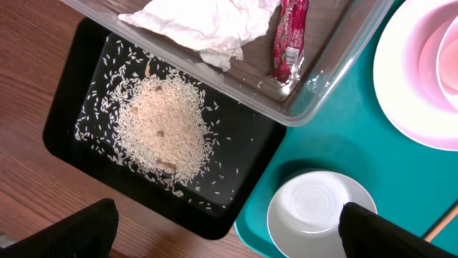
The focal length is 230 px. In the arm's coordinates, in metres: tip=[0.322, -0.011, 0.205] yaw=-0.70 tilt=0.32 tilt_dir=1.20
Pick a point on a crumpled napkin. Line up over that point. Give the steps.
Crumpled napkin: at (207, 21)
Going straight down, the gripper lands at: (248, 128)
Offset right in the image ≈ -0.042 m
Offset up in the image ≈ 0.120 m
Image right, in the arm's axes = (cos(yaw), sin(yaw)) = (cos(-0.70), sin(-0.70)) = (0.765, -0.644)
Image up, in the arm's axes = (-sin(yaw), cos(yaw)) = (0.644, 0.765)
Move = offset right × image right + offset up × image up = -0.042 × (0.765, -0.644) + 0.120 × (0.644, 0.765) = (0.045, 0.119) m
New position = tip + move = (0.322, -0.011) + (0.045, 0.119) = (0.367, 0.108) m
Distance to move = √(0.045² + 0.119²) = 0.127 m
Lined up already (within 0.02 m)? 0.127 ≥ 0.02, so no
